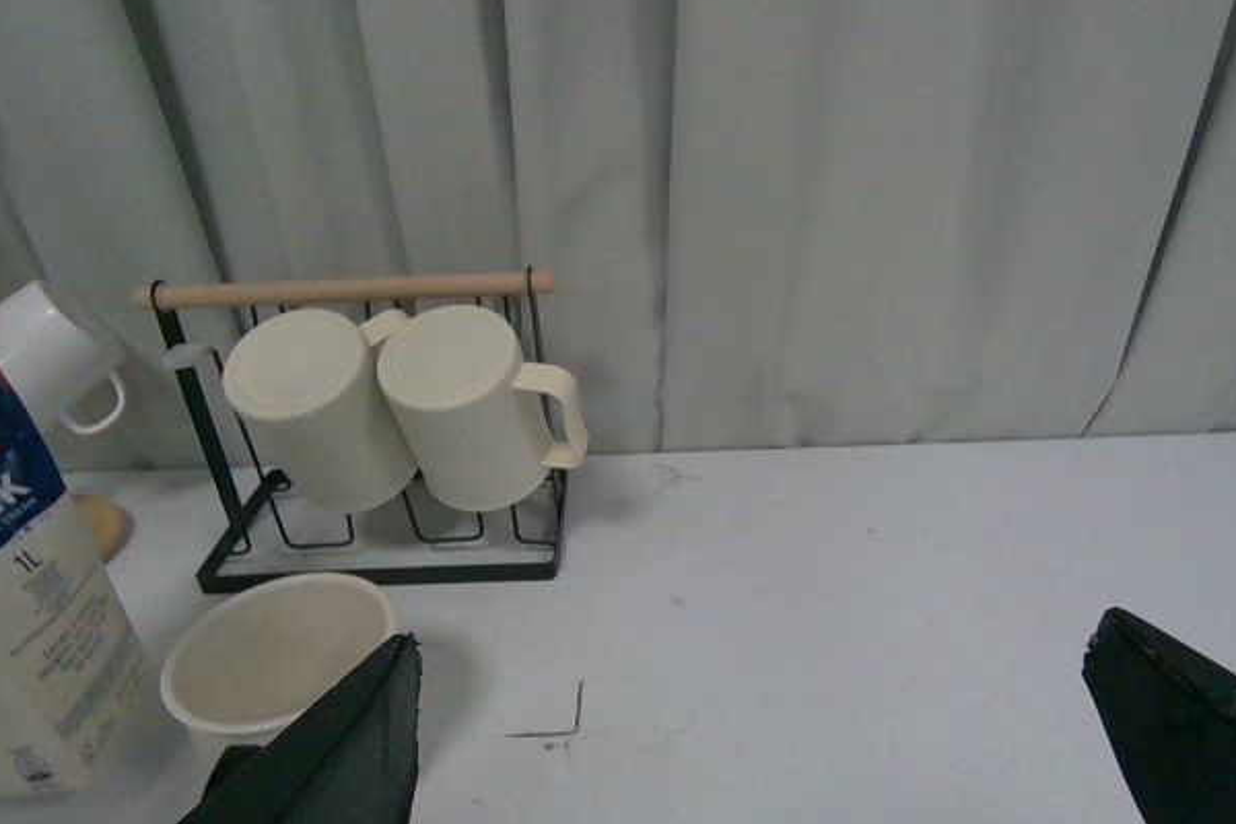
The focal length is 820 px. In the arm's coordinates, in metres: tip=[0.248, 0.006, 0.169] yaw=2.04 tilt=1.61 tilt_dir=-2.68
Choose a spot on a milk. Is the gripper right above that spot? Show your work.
Milk: pixel (69, 662)
Spot straight below the gripper: below the image
Gap right in the image ≈ -0.237 m
Gap up in the image ≈ 0.162 m
Image right, in the arm's axes = (cos(yaw), sin(yaw)) = (cos(2.04), sin(2.04)) = (-0.452, 0.892)
Image up, in the arm's axes = (-sin(yaw), cos(yaw)) = (-0.892, -0.452)
Move = gap right × image right + gap up × image up = -0.237 × (-0.452, 0.892) + 0.162 × (-0.892, -0.452) = (-0.037, -0.285) m
Target = tip + move = (0.248, 0.006) + (-0.037, -0.285) = (0.211, -0.279) m
Length of the move = √((-0.037)² + (-0.285)²) = 0.287 m
Lined up (within 0.02 m)? 0.287 ≥ 0.02, so no
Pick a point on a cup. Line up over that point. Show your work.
Cup: pixel (462, 392)
Spot straight below the gripper: below the image
Gap right in the image ≈ -0.107 m
Gap up in the image ≈ 0.306 m
Image right, in the arm's axes = (cos(yaw), sin(yaw)) = (cos(2.04), sin(2.04)) = (-0.452, 0.892)
Image up, in the arm's axes = (-sin(yaw), cos(yaw)) = (-0.892, -0.452)
Move = gap right × image right + gap up × image up = -0.107 × (-0.452, 0.892) + 0.306 × (-0.892, -0.452) = (-0.225, -0.234) m
Target = tip + move = (0.248, 0.006) + (-0.225, -0.234) = (0.023, -0.228) m
Length of the move = √((-0.225)² + (-0.234)²) = 0.325 m
Lined up to begin with (within 0.02 m)? 0.325 ≥ 0.02, so no
